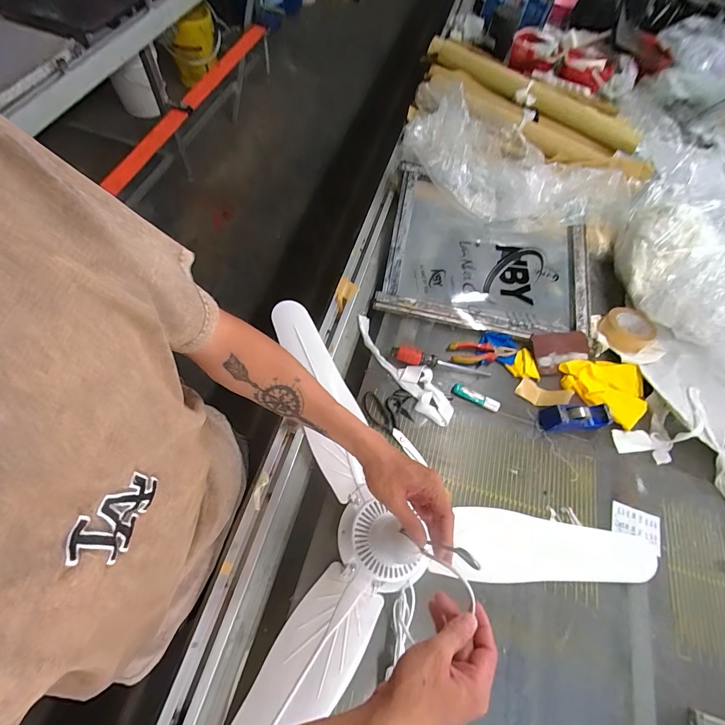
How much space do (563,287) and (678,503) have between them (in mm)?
528

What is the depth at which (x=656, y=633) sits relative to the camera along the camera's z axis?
643 millimetres

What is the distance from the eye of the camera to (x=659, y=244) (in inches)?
32.36

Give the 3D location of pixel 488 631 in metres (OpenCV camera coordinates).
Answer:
(0.128, 0.273, 0.361)

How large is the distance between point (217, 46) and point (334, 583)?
9.042ft

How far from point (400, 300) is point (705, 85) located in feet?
4.602

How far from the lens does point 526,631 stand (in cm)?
60.6

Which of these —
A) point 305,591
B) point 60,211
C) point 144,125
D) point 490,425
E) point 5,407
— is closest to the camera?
point 5,407

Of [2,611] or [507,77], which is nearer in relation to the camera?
[2,611]

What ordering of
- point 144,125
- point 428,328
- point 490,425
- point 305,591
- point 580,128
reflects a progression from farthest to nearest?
point 144,125
point 580,128
point 428,328
point 490,425
point 305,591

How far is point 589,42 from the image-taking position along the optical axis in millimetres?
1254

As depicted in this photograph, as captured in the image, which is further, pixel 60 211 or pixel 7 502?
pixel 60 211

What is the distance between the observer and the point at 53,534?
0.196m

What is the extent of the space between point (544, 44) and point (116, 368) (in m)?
1.698

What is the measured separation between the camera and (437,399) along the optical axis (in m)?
0.763

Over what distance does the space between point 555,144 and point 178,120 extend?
151.8 centimetres

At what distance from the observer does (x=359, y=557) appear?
580mm

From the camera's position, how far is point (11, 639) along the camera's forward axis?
17.4cm

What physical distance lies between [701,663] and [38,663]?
94.3cm

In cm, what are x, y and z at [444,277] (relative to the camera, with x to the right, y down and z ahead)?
(20.3, -21.2, 88.5)

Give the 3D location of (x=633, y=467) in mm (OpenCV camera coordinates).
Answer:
(575, 222, 755)

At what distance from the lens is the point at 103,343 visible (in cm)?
22.5

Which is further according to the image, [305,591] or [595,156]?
[595,156]
